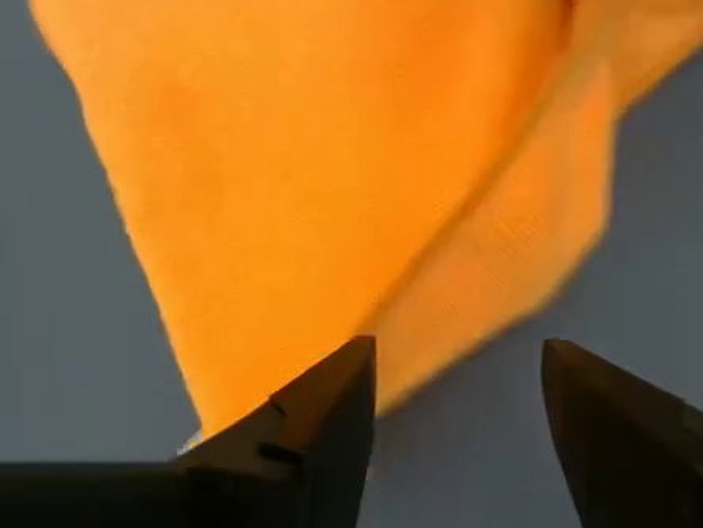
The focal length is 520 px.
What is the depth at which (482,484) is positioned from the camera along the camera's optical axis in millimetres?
148

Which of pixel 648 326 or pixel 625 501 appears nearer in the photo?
pixel 625 501

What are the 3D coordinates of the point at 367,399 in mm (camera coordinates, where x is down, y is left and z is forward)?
(24, -3, 91)

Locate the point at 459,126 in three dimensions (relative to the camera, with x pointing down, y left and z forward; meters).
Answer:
(-0.044, -0.035, 0.162)

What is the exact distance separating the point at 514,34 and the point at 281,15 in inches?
3.30

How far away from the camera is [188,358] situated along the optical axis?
182mm

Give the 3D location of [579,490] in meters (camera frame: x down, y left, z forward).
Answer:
(0.038, -0.039, 0.083)

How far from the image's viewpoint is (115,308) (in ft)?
0.65

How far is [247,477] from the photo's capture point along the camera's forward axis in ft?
0.16

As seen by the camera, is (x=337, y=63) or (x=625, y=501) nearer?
(x=625, y=501)

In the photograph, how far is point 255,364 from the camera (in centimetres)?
17.3

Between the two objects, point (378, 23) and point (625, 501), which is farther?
point (378, 23)

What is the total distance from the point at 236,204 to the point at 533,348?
0.11m

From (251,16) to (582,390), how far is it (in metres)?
0.17

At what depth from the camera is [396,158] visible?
0.17m

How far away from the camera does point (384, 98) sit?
17.3cm

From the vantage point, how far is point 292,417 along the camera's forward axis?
0.233 ft

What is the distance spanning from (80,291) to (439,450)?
14.3cm

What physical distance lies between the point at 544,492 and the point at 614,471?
8.1cm

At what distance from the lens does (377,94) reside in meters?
0.17
